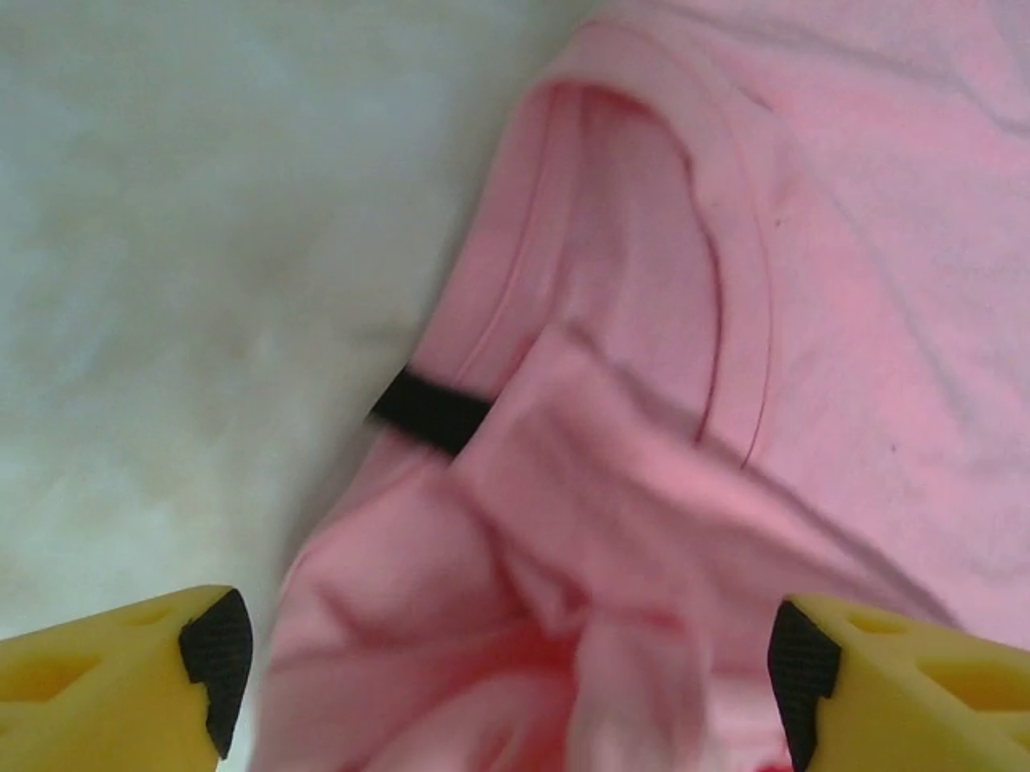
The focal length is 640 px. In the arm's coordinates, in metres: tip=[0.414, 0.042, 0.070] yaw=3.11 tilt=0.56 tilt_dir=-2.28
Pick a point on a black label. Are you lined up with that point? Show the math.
Black label: at (427, 410)
Spot straight below the gripper: (421, 534)
Gap right in the picture ≈ 0.001 m
Gap up in the picture ≈ 0.029 m
Picture right, in the arm's axes = (cos(yaw), sin(yaw)) = (cos(3.11), sin(3.11)) = (-1.000, 0.032)
Picture up, in the arm's axes = (-sin(yaw), cos(yaw)) = (-0.032, -1.000)
Move = gap right × picture right + gap up × picture up = 0.001 × (-1.000, 0.032) + 0.029 × (-0.032, -1.000) = (-0.002, -0.029) m
Target = tip + move = (0.414, 0.042) + (-0.002, -0.029) = (0.412, 0.013) m
Distance to move = √((-0.002)² + (-0.029)²) = 0.029 m
Lined up (within 0.02 m)? 0.029 ≥ 0.02, so no
